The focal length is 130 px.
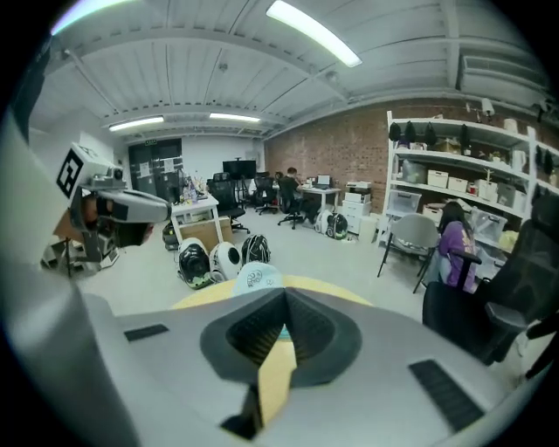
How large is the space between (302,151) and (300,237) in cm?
265.5

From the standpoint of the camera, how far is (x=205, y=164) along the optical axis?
4.044 meters

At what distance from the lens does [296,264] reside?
1645 millimetres

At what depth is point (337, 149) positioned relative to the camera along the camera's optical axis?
2717mm

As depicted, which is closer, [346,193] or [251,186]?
[346,193]

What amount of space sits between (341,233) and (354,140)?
78.68 inches

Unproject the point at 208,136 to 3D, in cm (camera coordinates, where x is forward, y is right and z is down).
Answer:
(380.5, -270.6, -301.4)

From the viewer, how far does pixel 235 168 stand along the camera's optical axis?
14.499 feet

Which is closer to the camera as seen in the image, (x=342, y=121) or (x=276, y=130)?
(x=342, y=121)

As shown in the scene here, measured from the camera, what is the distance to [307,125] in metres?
3.201

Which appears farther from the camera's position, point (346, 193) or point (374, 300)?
point (346, 193)

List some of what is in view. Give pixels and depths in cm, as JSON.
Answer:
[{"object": "pouch", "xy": [258, 279], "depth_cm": 32.9}]

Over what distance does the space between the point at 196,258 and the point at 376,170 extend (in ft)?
10.385

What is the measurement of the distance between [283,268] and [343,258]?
83.4 centimetres

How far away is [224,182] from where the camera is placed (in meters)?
2.375

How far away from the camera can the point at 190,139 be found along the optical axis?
351.7cm

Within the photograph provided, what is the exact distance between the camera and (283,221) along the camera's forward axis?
302.1 centimetres

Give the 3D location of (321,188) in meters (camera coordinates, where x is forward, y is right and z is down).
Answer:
(2.817, 0.826, -0.743)
